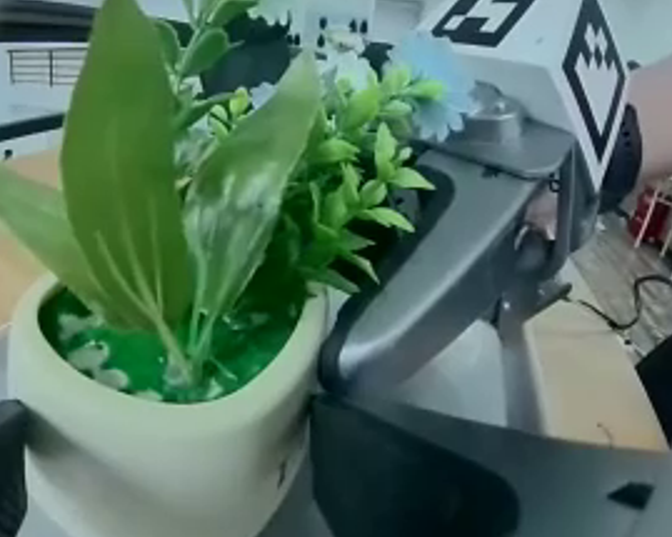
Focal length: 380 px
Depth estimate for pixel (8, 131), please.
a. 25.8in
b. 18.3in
b
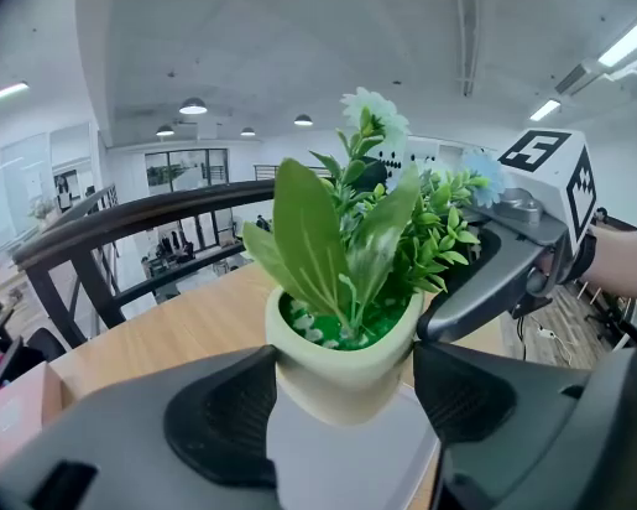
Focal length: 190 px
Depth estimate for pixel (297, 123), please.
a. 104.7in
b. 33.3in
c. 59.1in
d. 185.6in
d
